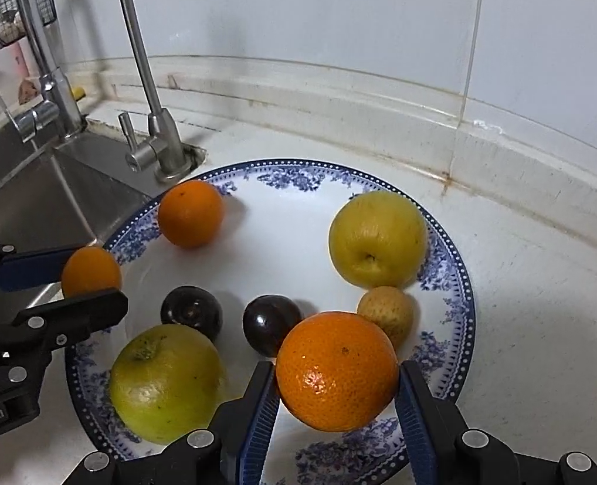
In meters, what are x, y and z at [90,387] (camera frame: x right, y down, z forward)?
(-0.103, 0.067, 0.144)

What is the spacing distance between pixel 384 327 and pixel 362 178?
0.112 metres

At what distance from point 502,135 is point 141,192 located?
0.289 metres

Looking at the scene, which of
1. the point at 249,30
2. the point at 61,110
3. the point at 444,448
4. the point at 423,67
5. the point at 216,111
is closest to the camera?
the point at 444,448

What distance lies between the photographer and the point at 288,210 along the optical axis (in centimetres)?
22.4

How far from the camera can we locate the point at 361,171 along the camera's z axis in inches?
9.11

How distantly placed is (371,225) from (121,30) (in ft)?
1.432

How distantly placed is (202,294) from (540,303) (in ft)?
0.579

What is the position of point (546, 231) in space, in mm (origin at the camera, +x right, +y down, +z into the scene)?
(164, -11, 200)

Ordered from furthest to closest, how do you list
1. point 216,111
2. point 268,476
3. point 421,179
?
point 216,111 > point 421,179 > point 268,476

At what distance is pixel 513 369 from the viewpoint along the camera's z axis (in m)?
0.141

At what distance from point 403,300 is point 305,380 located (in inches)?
2.80

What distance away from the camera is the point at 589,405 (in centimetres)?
11.9

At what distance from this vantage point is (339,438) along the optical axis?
12.4cm

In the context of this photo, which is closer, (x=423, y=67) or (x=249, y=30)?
(x=423, y=67)

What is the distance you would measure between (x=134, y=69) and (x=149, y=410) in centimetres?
43.6

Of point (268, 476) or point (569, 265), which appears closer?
point (268, 476)

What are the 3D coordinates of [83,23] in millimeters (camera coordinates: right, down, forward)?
(-336, -338, 405)

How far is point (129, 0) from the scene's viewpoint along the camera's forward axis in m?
0.195

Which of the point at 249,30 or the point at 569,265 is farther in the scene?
the point at 249,30

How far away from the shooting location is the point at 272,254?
201 mm

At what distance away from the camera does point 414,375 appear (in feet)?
0.312

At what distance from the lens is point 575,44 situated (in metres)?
0.136
